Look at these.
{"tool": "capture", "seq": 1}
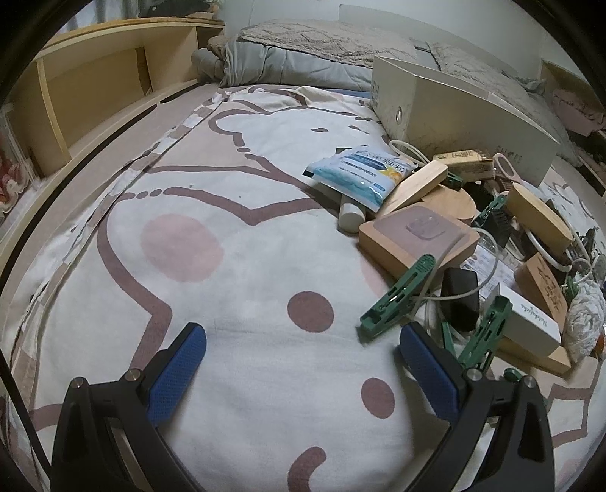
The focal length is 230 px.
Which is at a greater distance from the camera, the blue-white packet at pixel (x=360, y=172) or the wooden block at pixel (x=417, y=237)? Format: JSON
{"value": "blue-white packet"}

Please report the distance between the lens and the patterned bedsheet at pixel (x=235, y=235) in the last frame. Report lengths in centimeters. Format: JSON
{"value_cm": 14.8}

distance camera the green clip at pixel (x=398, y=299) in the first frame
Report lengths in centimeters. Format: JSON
{"value_cm": 10.7}

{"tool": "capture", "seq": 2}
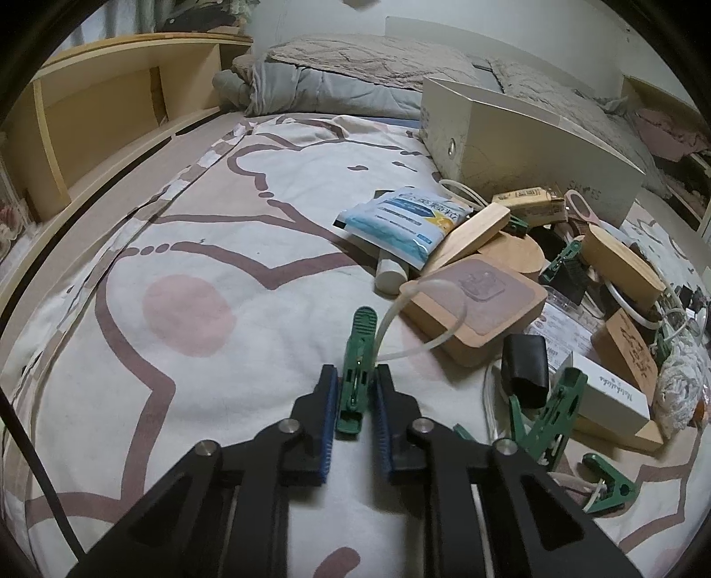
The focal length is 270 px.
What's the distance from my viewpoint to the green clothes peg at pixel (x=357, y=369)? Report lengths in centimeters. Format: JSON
{"value_cm": 11.2}

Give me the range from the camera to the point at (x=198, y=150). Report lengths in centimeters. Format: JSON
{"value_cm": 37.8}

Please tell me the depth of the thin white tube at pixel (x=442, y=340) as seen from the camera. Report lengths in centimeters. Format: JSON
{"value_cm": 12.4}

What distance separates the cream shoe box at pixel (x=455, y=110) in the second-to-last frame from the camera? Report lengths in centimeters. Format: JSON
{"value_cm": 19.1}

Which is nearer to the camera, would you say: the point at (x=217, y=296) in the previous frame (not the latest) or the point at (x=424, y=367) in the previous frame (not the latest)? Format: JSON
{"value": "point at (x=424, y=367) in the previous frame (not the latest)"}

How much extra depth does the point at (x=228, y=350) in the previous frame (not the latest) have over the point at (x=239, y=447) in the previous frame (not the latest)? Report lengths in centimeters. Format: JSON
{"value_cm": 3.1}

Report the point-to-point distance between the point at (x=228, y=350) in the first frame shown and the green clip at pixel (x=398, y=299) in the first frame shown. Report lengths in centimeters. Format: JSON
{"value_cm": 8.7}

